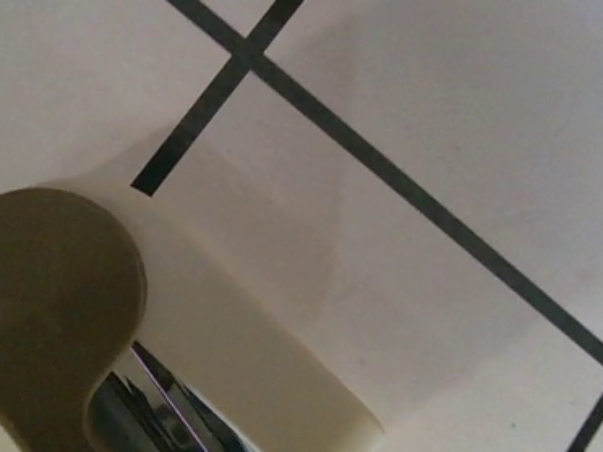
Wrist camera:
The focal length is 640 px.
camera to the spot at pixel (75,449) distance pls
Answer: 0.078 metres
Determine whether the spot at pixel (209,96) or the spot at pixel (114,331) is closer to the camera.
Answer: the spot at pixel (114,331)
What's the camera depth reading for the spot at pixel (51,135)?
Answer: 0.104 metres
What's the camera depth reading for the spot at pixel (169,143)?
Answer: 0.109 metres
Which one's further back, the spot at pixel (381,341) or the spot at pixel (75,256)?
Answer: the spot at pixel (381,341)
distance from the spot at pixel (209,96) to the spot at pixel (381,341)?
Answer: 0.054 metres
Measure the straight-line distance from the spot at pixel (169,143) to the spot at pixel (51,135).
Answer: 0.019 metres
